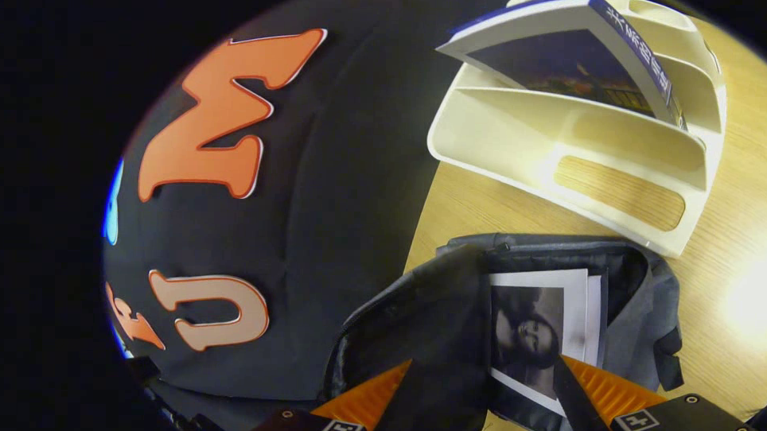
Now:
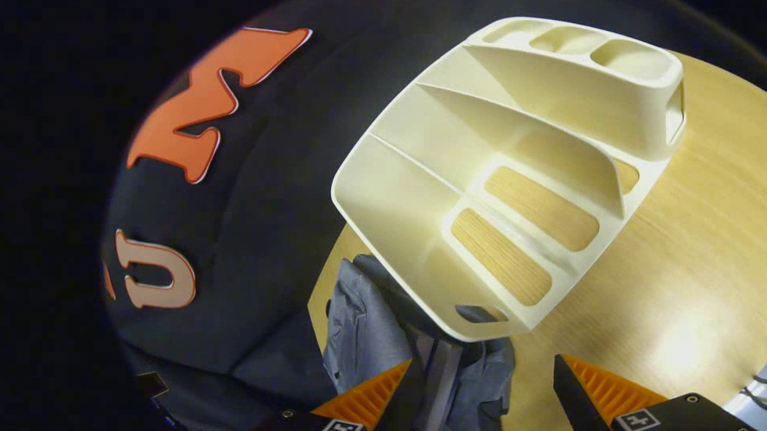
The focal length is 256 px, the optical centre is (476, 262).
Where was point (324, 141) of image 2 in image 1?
[383, 136]
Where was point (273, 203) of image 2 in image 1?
[345, 207]
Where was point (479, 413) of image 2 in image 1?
hidden
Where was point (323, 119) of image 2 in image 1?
[375, 115]
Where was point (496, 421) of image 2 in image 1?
hidden
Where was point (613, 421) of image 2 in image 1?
on the gripper
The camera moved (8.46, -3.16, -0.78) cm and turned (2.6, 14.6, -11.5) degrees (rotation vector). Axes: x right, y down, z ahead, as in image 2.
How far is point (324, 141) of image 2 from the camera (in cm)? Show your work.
Match in image 1: (383, 136)
Lens distortion: too large to triangulate
Estimated depth ≈ 42.3 cm
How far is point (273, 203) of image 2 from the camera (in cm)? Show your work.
Match in image 1: (345, 207)
Lens distortion: too large to triangulate
Estimated depth ≈ 42.1 cm
